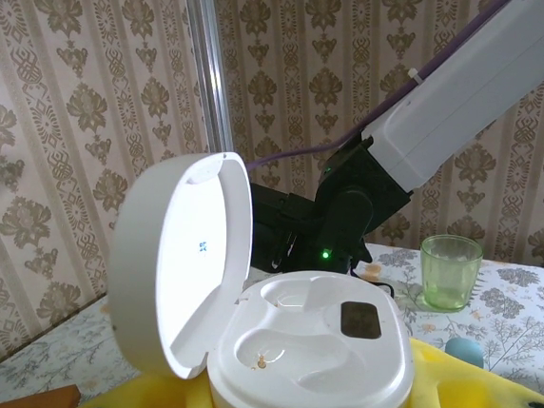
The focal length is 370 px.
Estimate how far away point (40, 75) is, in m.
0.507
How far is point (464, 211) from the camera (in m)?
0.696
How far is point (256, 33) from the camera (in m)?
0.728
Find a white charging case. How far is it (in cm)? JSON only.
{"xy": [305, 356], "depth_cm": 6.9}
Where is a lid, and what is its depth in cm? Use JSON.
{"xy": [178, 270], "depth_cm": 7.6}
